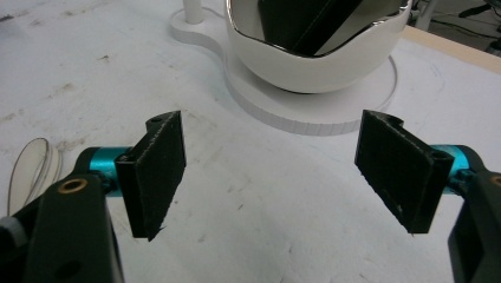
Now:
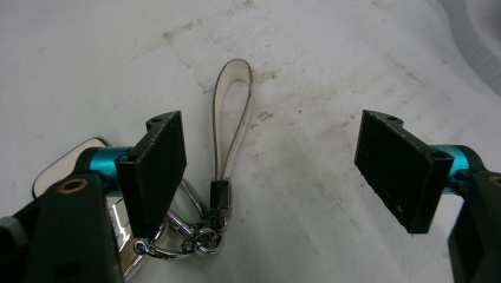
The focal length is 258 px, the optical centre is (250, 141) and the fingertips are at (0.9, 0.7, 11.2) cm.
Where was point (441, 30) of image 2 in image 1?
[217, 76]
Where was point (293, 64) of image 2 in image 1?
[100, 128]
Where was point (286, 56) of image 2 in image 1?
[95, 123]
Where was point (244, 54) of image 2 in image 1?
[58, 130]
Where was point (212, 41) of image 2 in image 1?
[30, 125]
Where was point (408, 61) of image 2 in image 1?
[190, 105]
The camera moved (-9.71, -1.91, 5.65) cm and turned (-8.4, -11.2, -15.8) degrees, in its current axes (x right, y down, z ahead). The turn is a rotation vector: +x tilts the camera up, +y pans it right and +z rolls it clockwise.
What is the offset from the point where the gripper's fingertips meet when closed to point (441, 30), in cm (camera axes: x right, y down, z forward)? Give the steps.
In image 1: (217, 76)
Lens distortion: small
Corrected for the turn = (217, 76) rotated by (8.4, 11.2, 15.8) degrees = (292, 34)
Shift in x = 292 - 441 = -149 px
Pixels from centre = 292 - 250 = 42 px
Depth = (focal length · move right - pixels from centre · move ahead) / shift = (258 · (-9.71) - 42 · 5.65) / (-149) = (-2505.18 - 237.3) / (-149) = -2742.48 / (-149) = 18.4 cm
Right of the camera ≈ 13.8 cm
Down from the camera ≈ -8.1 cm
Offset = (right, down, depth) - fingertips = (13.8, -8.1, 18.4) - (0.9, 0.7, 11.2) = (12.9, -8.8, 7.2) cm
Between the fingers? no
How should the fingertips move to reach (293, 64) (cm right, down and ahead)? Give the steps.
In image 1: (100, 128)
Lens distortion: small
Corrected for the turn = (100, 128) rotated by (8.4, 11.2, 15.8) degrees = (171, 61)
Shift in x = 171 - 293 = -122 px
Pixels from centre = 171 - 250 = -79 px
Depth = (focal length · move right - pixels from centre · move ahead) / shift = (258 · (-9.71) - (-79) · 5.65) / (-122) = (-2505.18 - (-446.35)) / (-122) = -2058.83 / (-122) = 16.9 cm
Right of the camera = (x - centre x) · depth / focal length = (293 - 250) · 16.9 / 258 = 2.8 cm
Down from the camera = (y - centre y) · depth / focal length = (64 - 141) · 16.9 / 258 = -5.0 cm
Offset = (right, down, depth) - fingertips = (2.8, -5.0, 16.9) - (0.9, 0.7, 11.2) = (1.9, -5.7, 5.7) cm
Between the fingers? no
